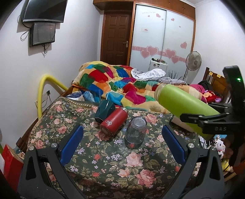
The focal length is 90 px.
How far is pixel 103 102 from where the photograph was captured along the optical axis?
387 mm

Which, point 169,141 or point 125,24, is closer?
point 169,141

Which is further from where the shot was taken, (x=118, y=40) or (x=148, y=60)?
(x=118, y=40)

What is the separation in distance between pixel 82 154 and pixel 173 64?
2.385 m

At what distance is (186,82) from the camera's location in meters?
1.992

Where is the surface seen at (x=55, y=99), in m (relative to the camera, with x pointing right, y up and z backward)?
(-1.082, -0.014, -1.234)

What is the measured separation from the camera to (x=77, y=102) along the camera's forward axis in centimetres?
64.4

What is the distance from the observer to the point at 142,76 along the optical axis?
3.544 ft

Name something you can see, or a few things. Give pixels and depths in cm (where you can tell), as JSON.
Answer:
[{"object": "floral cloth", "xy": [107, 160], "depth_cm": 24.9}, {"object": "colourful blanket", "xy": [116, 82], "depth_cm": 91.4}, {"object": "dark teal box", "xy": [105, 109], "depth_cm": 36.5}, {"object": "clear glass cup", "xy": [135, 131]}, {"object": "red flask", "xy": [114, 121], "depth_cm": 32.5}]

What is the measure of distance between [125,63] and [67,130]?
267.1 cm

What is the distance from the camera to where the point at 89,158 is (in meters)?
0.248

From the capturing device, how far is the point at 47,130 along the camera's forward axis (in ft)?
1.131

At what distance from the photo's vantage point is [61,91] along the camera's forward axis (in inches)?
54.29

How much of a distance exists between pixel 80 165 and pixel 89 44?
8.103ft

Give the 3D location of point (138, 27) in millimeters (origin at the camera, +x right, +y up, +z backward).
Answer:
(351, 1600, -1660)

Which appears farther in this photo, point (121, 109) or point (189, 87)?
point (189, 87)

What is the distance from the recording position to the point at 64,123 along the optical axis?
39.6 cm

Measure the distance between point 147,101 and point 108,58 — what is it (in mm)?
2491
